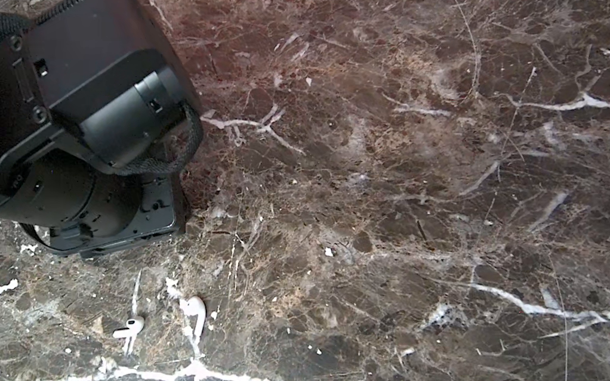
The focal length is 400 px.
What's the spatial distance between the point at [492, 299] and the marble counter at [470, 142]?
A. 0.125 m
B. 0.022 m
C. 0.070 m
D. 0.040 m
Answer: A.
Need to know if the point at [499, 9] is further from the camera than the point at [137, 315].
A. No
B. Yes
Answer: B.
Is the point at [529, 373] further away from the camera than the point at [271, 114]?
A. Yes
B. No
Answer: B.
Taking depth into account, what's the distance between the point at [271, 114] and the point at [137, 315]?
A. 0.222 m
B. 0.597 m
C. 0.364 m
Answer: A.
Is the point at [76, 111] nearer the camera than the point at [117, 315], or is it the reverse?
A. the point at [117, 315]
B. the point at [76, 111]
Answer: B.
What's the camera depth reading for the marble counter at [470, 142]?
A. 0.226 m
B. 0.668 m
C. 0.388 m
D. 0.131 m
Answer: C.
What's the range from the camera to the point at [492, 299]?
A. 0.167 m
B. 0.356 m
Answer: B.
